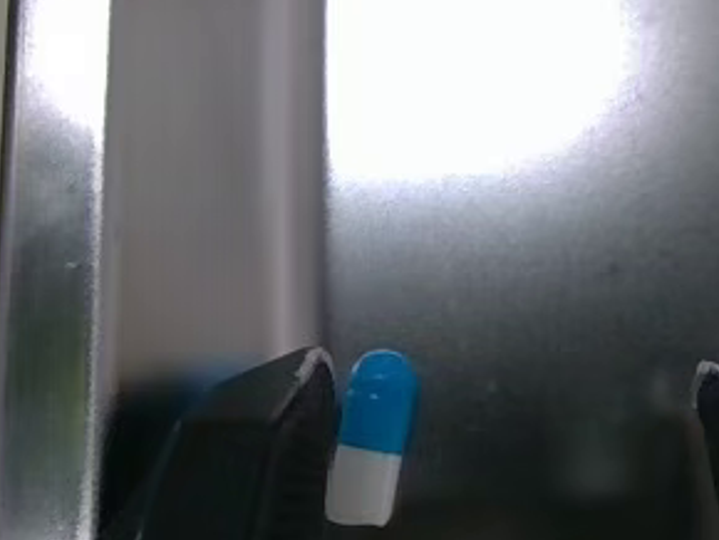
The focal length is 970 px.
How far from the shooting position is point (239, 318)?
0.107 m

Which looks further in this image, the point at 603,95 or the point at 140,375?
the point at 603,95

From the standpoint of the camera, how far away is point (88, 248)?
8.5cm

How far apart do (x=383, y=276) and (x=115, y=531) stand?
0.047 meters

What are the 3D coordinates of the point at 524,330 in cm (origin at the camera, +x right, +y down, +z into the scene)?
(1.9, 0.7, 11.0)

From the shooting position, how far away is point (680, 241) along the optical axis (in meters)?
0.111

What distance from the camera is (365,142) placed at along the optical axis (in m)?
0.115

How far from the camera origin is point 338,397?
0.361 ft

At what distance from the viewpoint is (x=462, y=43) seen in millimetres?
116

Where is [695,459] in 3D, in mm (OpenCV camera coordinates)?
(38, 22, 106)

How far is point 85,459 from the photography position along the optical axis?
0.263 feet

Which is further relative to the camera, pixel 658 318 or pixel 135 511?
pixel 658 318

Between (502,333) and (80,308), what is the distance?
4.8 centimetres

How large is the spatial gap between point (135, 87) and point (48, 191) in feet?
0.043

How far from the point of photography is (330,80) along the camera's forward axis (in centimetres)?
11.7

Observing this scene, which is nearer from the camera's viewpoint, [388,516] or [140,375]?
[140,375]

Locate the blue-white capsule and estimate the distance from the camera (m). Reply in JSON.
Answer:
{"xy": [373, 434], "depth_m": 0.108}

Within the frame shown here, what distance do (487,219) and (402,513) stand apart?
35mm
